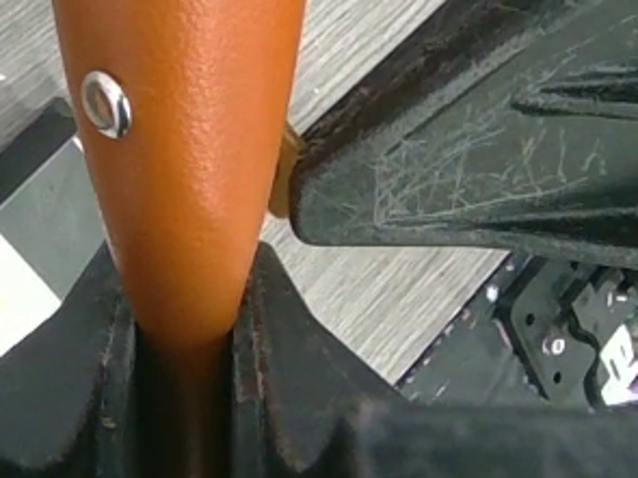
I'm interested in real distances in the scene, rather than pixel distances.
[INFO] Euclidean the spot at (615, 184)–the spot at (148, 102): 3 in
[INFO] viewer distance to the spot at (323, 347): 4 in
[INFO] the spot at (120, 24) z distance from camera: 3 in
